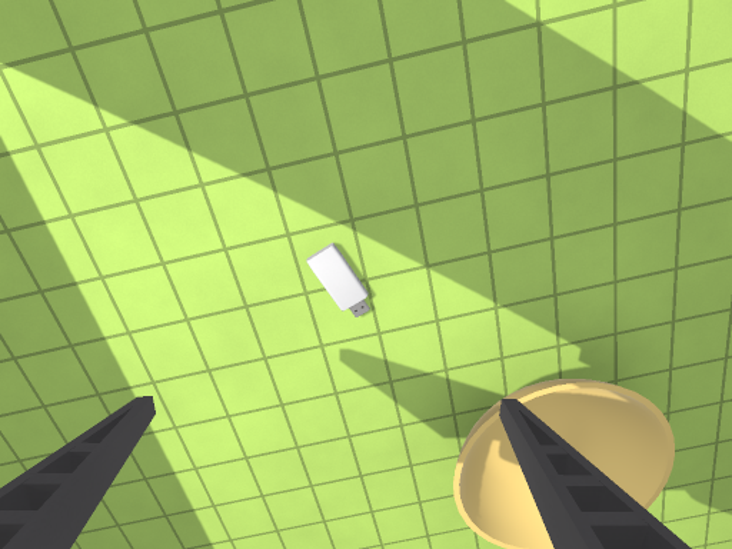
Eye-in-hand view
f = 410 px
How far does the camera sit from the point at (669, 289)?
~7.9 inches

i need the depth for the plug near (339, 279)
~7.3 inches

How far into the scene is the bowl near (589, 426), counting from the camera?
~8.8 inches

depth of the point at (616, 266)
~7.7 inches

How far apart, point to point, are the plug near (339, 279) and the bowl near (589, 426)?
~6.4 inches

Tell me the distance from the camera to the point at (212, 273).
~7.4 inches

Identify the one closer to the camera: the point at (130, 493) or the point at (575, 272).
the point at (575, 272)

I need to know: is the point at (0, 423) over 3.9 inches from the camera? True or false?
true

